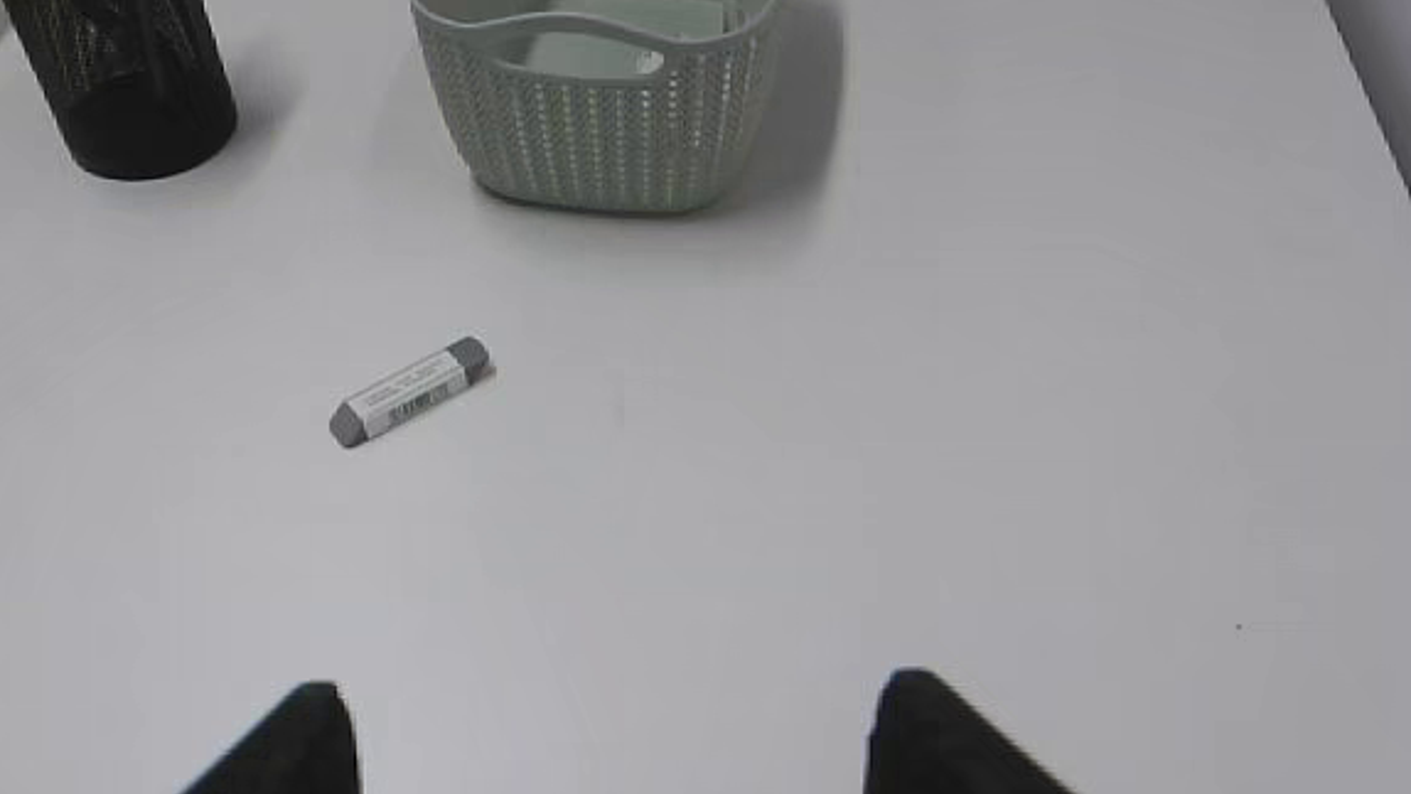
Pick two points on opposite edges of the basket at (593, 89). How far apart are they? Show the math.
Actual size ≈ 13.4 cm
Edge pixels: (436, 93), (768, 93)
Size in pixels = 768 - 436 = 332 px
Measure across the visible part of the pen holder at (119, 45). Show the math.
Actual size ≈ 7.4 cm
Edge pixels: (42, 88), (210, 32)
Size in pixels = √((210 - 42)² + (88 - 32)²) = 177 px
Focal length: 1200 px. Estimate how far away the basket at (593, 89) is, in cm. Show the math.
Distance = focal length × actual size / size in pixels = 1200 × 13.4 / 332 = 48.4 cm
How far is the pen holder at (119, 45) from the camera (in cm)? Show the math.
Distance = focal length × actual size / size in pixels = 1200 × 7.4 / 177 = 50.2 cm
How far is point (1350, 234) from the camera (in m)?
0.496
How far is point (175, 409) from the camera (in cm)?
45.3
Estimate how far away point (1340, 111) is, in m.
0.546
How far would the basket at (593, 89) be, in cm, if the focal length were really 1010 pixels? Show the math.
Distance = focal length × actual size / size in pixels = 1010 × 13.4 / 332 = 40.8 cm
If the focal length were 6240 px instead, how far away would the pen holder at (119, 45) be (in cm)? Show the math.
Distance = focal length × actual size / size in pixels = 6240 × 7.4 / 177 = 260.9 cm
